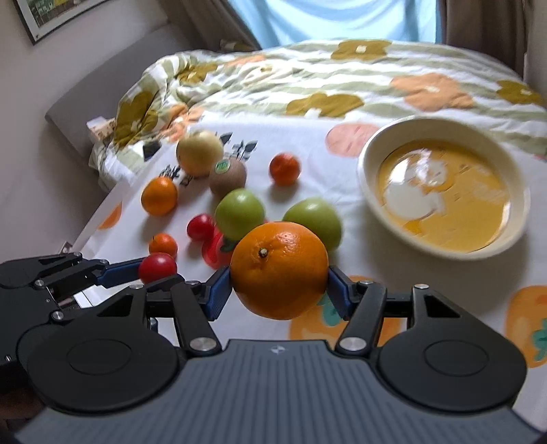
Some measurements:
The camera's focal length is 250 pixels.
**Question:** Compute the depth of the spot at pixel <266, 313> in camera coordinates. I need it in mm.
**Answer:** Its depth is about 119 millimeters.

**Question:** How much further from the camera does the spot at pixel <276, 100> appear to be than the spot at pixel <362, 252>, in mm?
**Answer:** By about 632 millimeters.

**Question:** If I drew a straight line from the spot at pixel <440, 241> to the spot at pixel <362, 252>, how long would it be, in mm?
**Answer:** Somewhere around 79 millimeters.

**Question:** What is the direct line distance between the spot at pixel <232, 50> and the spot at pixel <266, 313>, in mm?
**Answer:** approx 1821 millimeters

**Question:** Depth reading at the spot at pixel <440, 241>, in mm?
**Answer:** The camera is 204 millimeters from the spot at pixel <440, 241>.

**Question:** how far the spot at pixel <282, 203> from the spot at pixel <276, 100>
I need it in mm.
**Answer:** 686 millimeters or so.

**Question:** What's the distance to the spot at pixel <144, 306> from the camera position, in mm?
**Answer:** I'd say 75 millimeters.

**Question:** How far does the camera sit from the spot at pixel <232, 50>, in mm?
**Answer:** Somewhere near 1491 millimeters.

